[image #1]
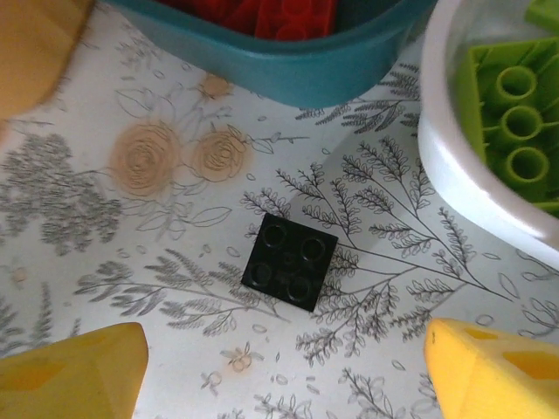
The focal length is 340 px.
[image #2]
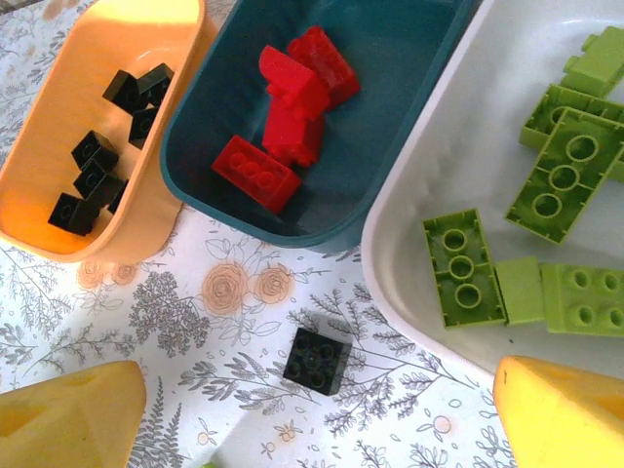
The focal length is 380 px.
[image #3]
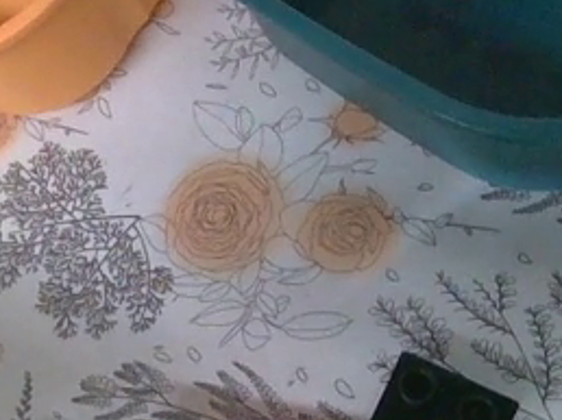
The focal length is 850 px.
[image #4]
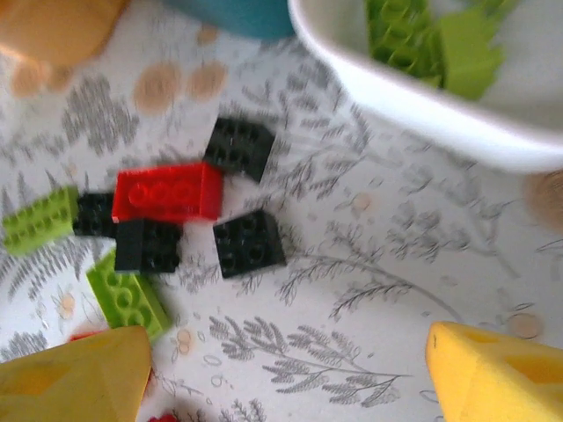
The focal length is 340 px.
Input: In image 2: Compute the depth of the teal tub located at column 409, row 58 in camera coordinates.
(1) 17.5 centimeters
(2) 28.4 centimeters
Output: 2
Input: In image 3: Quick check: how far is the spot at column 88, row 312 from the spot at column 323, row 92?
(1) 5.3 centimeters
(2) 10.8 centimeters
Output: 2
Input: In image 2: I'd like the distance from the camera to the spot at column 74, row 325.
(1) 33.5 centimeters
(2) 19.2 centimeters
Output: 1
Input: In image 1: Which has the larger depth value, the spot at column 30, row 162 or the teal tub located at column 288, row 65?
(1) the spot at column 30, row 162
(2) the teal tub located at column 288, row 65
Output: 1
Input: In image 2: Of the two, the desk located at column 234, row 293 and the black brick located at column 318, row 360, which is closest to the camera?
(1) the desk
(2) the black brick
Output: 2
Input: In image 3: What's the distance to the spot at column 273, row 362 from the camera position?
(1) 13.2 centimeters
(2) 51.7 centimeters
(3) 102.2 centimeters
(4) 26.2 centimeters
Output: 4
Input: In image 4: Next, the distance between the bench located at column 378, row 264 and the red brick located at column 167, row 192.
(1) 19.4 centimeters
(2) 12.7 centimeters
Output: 2
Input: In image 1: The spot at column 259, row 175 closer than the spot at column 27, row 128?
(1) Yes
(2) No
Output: 1
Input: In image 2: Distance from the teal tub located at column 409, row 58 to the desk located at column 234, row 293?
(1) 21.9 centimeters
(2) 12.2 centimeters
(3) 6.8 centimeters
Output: 1
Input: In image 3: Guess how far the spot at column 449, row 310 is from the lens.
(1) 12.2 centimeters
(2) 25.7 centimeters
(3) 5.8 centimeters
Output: 2
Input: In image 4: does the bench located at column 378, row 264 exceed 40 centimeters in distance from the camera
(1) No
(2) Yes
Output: 1
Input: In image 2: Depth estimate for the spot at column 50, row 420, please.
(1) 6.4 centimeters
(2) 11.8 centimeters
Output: 1
